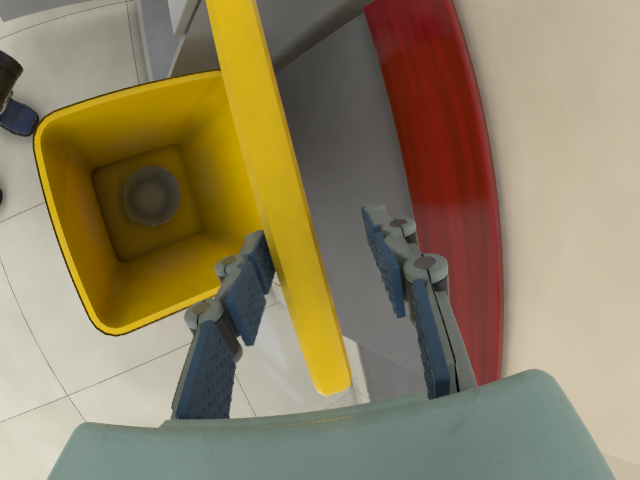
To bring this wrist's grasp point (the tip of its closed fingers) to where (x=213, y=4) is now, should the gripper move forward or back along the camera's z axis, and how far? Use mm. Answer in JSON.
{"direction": "back", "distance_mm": 44}

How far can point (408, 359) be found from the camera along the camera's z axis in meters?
0.639

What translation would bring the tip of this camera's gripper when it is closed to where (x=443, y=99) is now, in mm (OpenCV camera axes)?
(152, -178, 183)

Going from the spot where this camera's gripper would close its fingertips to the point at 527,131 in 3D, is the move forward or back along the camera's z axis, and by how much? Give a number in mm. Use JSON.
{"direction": "forward", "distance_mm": 129}

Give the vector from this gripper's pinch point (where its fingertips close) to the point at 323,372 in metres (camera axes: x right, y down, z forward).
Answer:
(0.003, 0.071, 0.010)

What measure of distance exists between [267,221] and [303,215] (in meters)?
0.018

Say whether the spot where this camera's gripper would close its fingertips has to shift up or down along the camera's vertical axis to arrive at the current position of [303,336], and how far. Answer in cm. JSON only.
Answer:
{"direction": "down", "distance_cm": 4.6}

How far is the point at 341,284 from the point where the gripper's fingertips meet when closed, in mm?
603

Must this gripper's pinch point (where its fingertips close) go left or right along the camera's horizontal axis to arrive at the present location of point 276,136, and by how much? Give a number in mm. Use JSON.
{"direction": "left", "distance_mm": 19}

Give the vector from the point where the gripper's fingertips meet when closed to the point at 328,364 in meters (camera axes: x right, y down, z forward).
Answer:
(0.006, 0.066, 0.009)

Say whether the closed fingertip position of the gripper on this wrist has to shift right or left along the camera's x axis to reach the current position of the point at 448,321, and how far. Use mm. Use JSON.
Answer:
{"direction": "right", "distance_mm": 39}

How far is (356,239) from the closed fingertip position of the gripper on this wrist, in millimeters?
485

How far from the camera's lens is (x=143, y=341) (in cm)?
92.6

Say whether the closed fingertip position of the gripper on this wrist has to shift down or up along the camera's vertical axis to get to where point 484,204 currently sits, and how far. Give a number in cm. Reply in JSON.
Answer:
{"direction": "up", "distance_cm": 5.0}

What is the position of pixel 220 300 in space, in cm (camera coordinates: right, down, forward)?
(-4.1, 2.5, 12.7)

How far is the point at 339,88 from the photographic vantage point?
20.77 inches

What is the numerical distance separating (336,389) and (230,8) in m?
0.226

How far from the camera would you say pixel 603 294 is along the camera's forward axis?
271mm

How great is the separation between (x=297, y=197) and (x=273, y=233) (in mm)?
21

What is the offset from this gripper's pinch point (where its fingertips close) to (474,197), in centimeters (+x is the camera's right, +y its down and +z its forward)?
(19.2, -5.9, 20.0)
